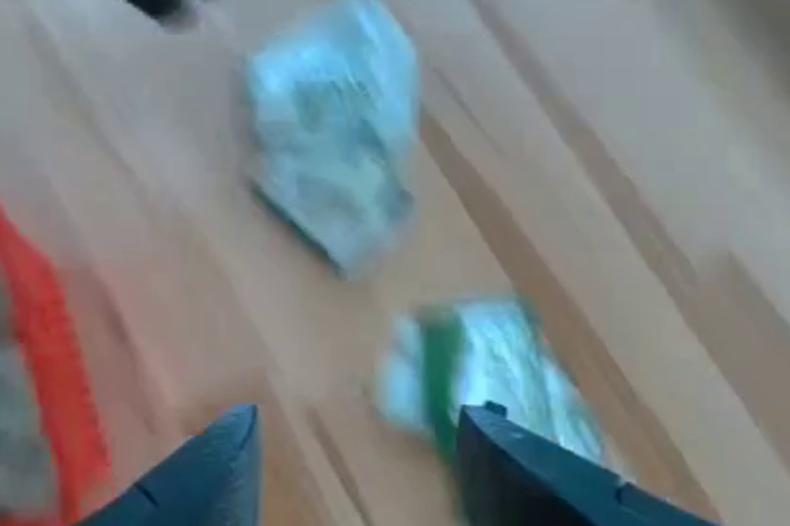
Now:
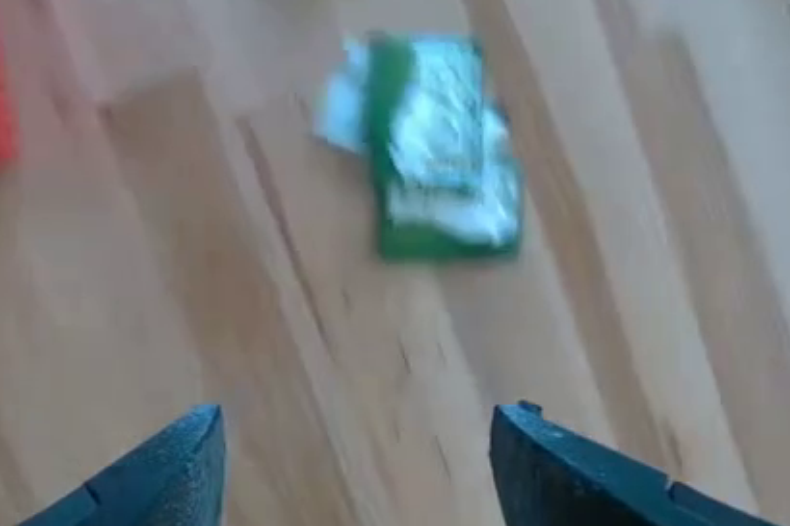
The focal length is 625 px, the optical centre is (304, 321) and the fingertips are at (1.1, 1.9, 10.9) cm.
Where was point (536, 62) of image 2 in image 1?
[591, 318]
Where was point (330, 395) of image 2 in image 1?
out of view
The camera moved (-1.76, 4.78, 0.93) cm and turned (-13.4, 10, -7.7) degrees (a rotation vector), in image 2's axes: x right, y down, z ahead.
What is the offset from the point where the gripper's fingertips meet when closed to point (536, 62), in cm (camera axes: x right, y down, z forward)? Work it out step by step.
In image 1: (591, 318)
Lens distortion: small
Without the rotation = (591, 318) rotated by (13.4, -10, 7.7) degrees = (480, 204)
Shift in y = 204 - 62 = 142 px
Pixels from centre = 204 - 321 = -117 px
Depth = (focal length * move down - pixels from centre * move ahead) / shift = (625 * 4.78 - (-117) * 0.93) / 142 = (2987.5 - (-108.81)) / 142 = 3096.31 / 142 = 21.8 cm
Right of the camera = (x - centre x) * depth / focal length = (536 - 304) * 21.8 / 625 = 8.1 cm
Down from the camera = (y - centre y) * depth / focal length = (62 - 321) * 21.8 / 625 = -9.0 cm
From the fingertips = (right, down, depth) - fingertips = (8.1, -9.0, 21.8) - (1.1, 1.9, 10.9) = (7.0, -10.9, 10.9) cm
Between the fingers? no
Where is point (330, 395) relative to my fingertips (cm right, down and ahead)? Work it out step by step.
In image 1: out of view, so can't triangulate
Depth: about 23.4 cm
Right of the camera = (x - centre x) * depth / focal length = (330 - 304) * 23.4 / 625 = 1.0 cm
Down from the camera = (y - centre y) * depth / focal length = (395 - 321) * 23.4 / 625 = 2.8 cm
From the fingertips = (right, down, depth) - fingertips = (1.0, 2.8, 23.4) - (1.1, 1.9, 10.9) = (-0.1, 0.9, 12.5) cm
Between the fingers? no
